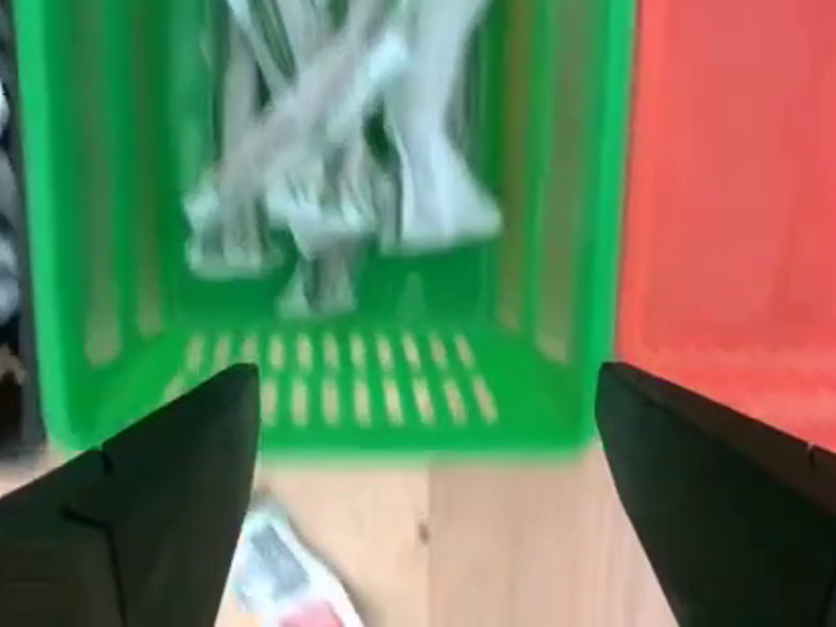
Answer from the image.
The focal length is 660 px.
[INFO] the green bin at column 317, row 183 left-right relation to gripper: left
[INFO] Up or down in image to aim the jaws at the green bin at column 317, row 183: up
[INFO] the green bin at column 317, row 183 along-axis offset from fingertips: 2.0in
